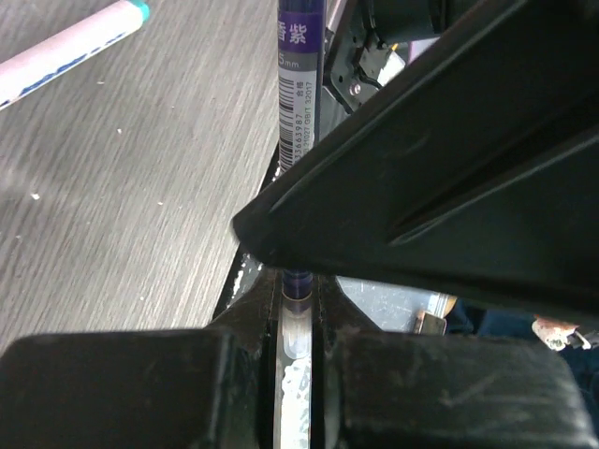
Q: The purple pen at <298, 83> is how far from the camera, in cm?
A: 7.6 cm
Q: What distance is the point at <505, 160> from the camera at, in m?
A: 0.060 m
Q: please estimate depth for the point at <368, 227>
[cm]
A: 7.3 cm
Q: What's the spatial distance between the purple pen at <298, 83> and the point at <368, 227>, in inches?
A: 1.3 in
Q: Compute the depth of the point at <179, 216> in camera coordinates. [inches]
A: 8.7 in
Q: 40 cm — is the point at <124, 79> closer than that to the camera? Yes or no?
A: Yes
